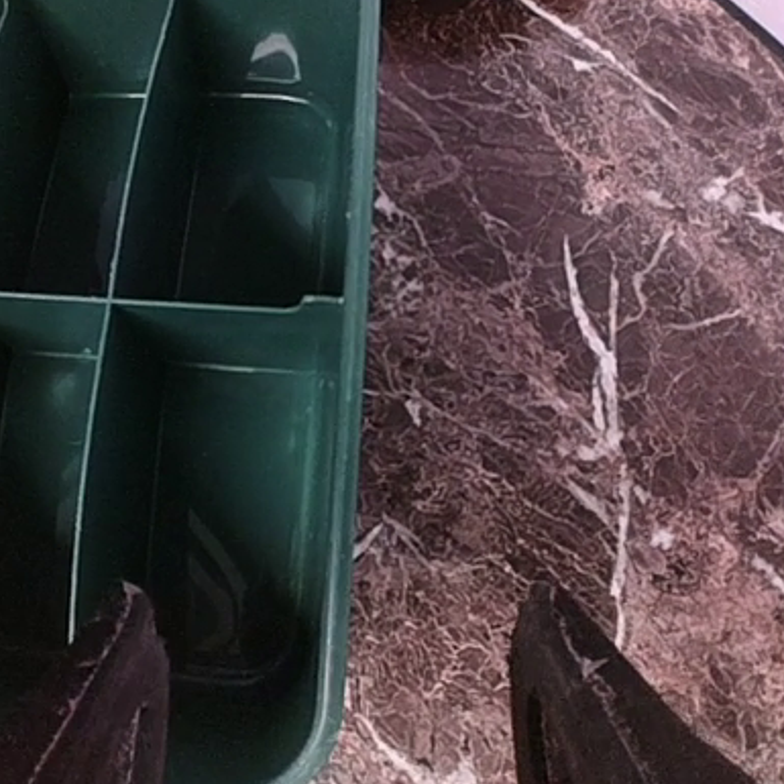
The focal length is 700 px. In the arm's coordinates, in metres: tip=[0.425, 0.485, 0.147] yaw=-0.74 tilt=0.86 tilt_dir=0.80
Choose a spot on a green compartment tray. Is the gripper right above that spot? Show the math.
Green compartment tray: pixel (43, 363)
Going straight down, the gripper lands at: (334, 647)
Gap right in the picture ≈ -0.099 m
Gap up in the picture ≈ 0.087 m
Picture right, in the arm's axes = (cos(yaw), sin(yaw)) = (cos(-0.74), sin(-0.74)) = (0.738, -0.674)
Picture up, in the arm's axes = (-sin(yaw), cos(yaw)) = (0.674, 0.738)
Move = gap right * picture right + gap up * picture up = -0.099 * (0.738, -0.674) + 0.087 * (0.674, 0.738) = (-0.014, 0.131) m
Target = tip + move = (0.425, 0.485) + (-0.014, 0.131) = (0.411, 0.616) m
Distance to move = sqrt((-0.014)^2 + 0.131^2) = 0.132 m
Lined up (within 0.02 m)? 0.132 >= 0.02, so no
